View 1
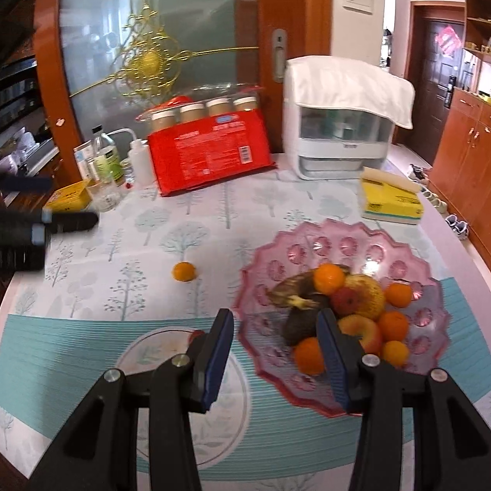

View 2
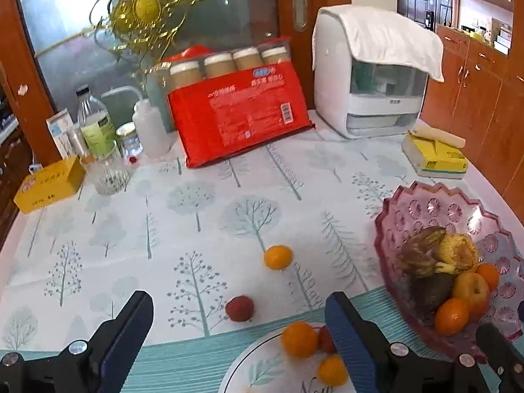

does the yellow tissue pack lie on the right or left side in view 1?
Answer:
left
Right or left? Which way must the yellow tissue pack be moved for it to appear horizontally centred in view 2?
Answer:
left
